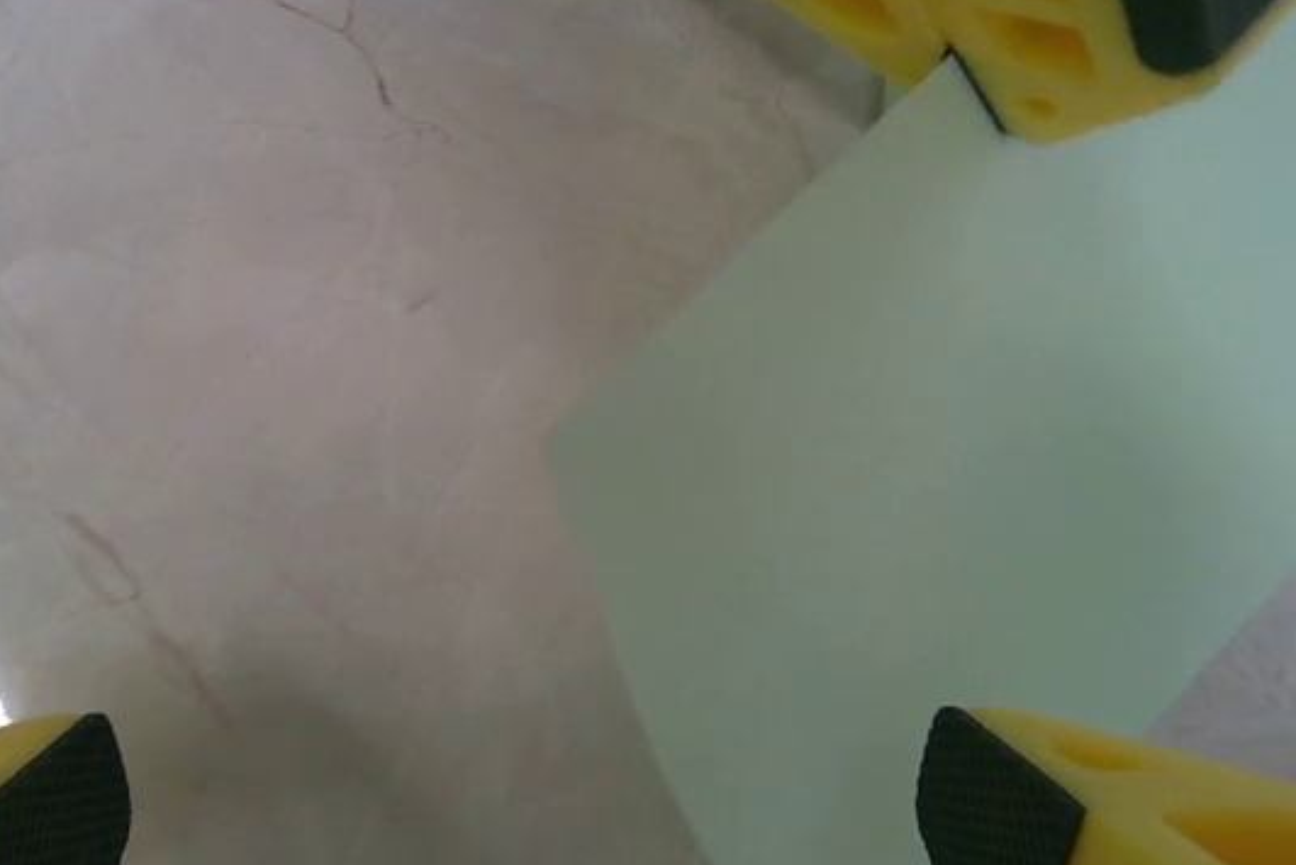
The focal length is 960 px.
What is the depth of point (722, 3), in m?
0.14
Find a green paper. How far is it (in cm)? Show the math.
Pixel: (961, 447)
Endpoints: (775, 224), (1203, 664)
Size in pixels = √((1203 - 775)² + (664 - 224)²) = 614 px
Real size ≈ 8.8 cm
Distance from the camera = focal length × real size / size in pixels = 960 × 8.8 / 614 = 13.8 cm
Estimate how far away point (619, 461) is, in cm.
12.6
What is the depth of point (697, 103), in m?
0.13
